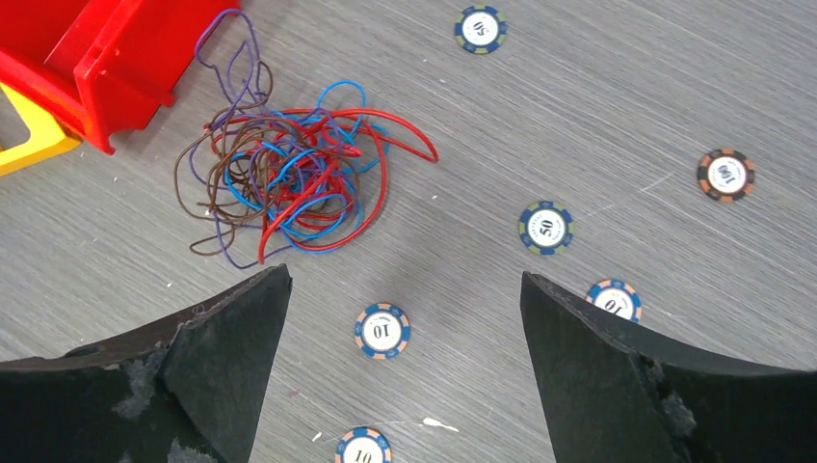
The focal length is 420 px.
The blue-rimmed poker chip located at (382, 325) is roughly 0.041 m across.
The blue-rimmed poker chip located at (382, 325) appears at a camera distance of 0.305 m.
